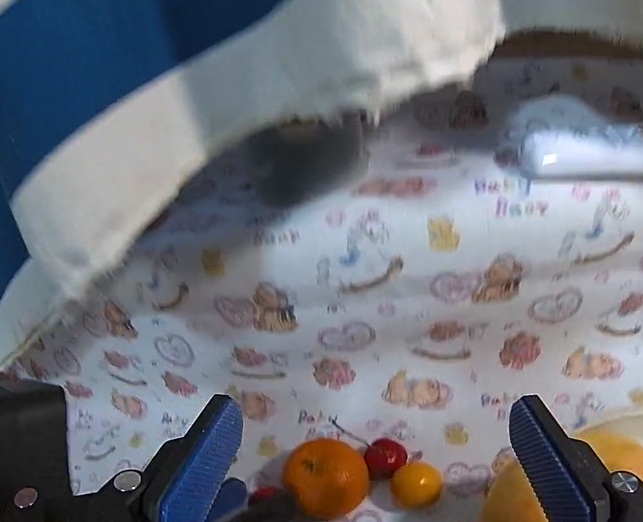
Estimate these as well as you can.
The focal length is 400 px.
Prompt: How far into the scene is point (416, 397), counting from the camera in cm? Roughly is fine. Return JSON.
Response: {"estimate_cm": 26}

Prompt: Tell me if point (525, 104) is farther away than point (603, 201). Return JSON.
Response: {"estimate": true}

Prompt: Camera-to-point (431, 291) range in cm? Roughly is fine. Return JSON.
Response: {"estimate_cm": 21}

